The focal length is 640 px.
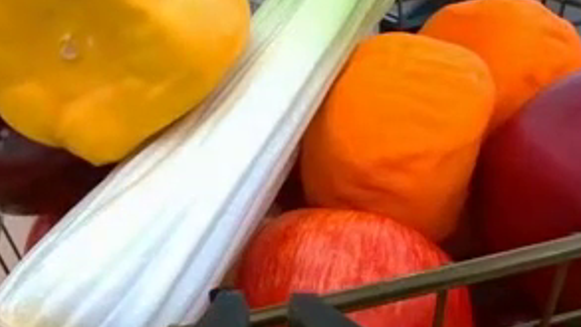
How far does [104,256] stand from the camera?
143 millimetres

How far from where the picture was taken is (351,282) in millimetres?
168

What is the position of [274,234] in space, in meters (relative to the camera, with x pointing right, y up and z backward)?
(-0.005, -0.021, -0.187)

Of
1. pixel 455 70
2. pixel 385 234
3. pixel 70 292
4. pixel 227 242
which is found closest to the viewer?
pixel 70 292

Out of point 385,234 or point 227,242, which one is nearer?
point 227,242

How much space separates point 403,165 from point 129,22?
0.294 feet

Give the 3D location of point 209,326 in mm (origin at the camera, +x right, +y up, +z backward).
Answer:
(-12, -23, -88)

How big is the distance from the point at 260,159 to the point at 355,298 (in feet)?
0.199

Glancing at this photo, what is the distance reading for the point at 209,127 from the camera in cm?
17.9

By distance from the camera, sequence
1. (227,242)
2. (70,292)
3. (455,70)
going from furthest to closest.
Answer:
(455,70), (227,242), (70,292)

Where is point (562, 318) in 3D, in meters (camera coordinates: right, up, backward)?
(0.068, -0.039, -0.168)

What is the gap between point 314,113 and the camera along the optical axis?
20.0 centimetres

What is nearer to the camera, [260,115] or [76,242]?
[76,242]

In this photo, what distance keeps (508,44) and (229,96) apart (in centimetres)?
12.0

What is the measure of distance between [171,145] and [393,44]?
0.284ft

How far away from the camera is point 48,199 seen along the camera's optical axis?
0.228m

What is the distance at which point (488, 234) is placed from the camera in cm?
20.1

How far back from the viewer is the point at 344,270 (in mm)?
170

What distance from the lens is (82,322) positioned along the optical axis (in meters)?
0.134

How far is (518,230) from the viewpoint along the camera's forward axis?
19.2 cm

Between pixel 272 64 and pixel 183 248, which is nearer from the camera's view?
pixel 183 248

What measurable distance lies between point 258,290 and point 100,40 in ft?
0.265

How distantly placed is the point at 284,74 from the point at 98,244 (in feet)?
0.267
